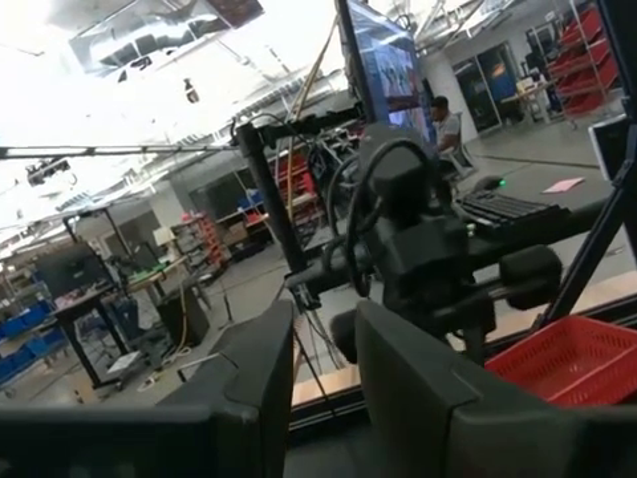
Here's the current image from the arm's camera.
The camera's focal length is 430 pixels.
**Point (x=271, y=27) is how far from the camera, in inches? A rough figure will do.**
The depth is 175 inches.

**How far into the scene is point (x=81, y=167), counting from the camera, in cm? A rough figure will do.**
Its depth is about 476 centimeters.

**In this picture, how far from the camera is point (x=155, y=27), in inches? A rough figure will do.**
About 151 inches from the camera.

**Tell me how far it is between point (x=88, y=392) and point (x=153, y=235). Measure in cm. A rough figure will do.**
Roughly 196 centimeters in a straight line.

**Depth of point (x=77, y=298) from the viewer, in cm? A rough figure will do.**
About 374 centimeters from the camera.

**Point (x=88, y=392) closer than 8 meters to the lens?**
Yes

